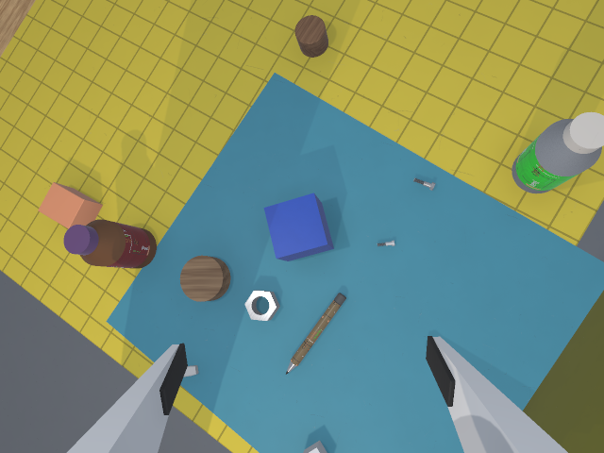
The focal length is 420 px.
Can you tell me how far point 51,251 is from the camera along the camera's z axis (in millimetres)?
548

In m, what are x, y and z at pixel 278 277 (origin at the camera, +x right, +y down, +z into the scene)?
(-0.027, 0.059, 0.484)

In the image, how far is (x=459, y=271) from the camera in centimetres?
44.6

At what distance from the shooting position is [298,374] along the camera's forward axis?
464mm

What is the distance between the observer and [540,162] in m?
0.376

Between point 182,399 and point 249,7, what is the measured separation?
0.493m

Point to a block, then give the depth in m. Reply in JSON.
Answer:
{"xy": [298, 227], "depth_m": 0.430}

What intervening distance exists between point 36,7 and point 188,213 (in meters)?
0.401

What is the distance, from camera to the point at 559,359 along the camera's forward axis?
1.084 m

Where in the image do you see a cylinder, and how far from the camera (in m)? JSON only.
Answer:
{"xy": [205, 278], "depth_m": 0.475}

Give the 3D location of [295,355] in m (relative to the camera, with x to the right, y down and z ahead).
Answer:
(-0.007, 0.141, 0.458)

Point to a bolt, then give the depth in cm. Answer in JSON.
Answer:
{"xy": [387, 243], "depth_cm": 46.0}

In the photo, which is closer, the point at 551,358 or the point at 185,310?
the point at 551,358

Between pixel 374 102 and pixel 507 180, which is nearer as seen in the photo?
pixel 507 180

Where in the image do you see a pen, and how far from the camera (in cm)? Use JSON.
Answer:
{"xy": [316, 331], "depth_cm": 45.6}

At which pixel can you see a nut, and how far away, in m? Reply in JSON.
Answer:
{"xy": [253, 308], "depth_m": 0.473}

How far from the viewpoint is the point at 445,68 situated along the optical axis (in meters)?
0.480

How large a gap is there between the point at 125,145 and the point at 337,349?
37.2 centimetres

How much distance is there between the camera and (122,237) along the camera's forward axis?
0.452m

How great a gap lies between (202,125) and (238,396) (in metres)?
0.331

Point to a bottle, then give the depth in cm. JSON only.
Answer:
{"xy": [560, 153], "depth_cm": 35.1}

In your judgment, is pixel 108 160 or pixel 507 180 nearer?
pixel 507 180

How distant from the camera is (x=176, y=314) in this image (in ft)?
1.647
